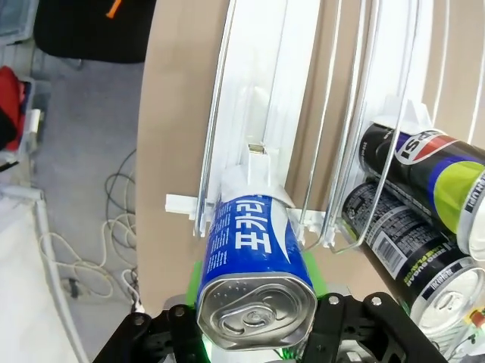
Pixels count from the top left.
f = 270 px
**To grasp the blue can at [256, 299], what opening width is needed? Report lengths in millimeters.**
45mm

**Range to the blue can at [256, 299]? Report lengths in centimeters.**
10.7cm

